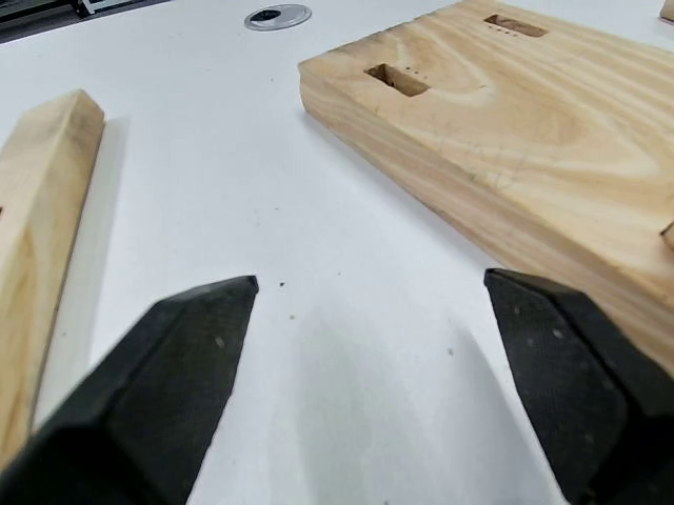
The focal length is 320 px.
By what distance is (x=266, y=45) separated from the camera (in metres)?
0.26

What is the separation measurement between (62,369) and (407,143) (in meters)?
0.15

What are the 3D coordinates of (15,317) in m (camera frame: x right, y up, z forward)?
(-0.111, -0.016, 0.103)

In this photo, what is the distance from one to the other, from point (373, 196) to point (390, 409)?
97mm

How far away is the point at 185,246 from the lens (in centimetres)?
14.2

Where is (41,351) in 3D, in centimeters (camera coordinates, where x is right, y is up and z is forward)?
(-10.8, -2.9, 11.0)

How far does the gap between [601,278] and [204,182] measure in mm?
174

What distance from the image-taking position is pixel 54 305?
122mm

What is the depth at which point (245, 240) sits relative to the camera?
0.468ft

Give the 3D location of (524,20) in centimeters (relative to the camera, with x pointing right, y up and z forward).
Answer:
(10.9, 15.8, 20.1)

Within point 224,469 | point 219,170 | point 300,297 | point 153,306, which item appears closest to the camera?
point 153,306

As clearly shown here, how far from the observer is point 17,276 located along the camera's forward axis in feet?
0.36

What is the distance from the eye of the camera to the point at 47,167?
0.14 m

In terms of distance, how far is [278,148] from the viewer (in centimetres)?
18.1

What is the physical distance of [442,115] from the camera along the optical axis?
14.0 centimetres

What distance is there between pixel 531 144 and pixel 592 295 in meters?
0.06

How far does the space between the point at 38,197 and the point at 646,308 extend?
0.22 meters

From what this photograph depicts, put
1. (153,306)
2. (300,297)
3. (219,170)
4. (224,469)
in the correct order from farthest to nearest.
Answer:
(219,170) → (300,297) → (224,469) → (153,306)

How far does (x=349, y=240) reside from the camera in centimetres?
13.9

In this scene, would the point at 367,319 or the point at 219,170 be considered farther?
the point at 219,170

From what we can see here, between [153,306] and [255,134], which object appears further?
[255,134]
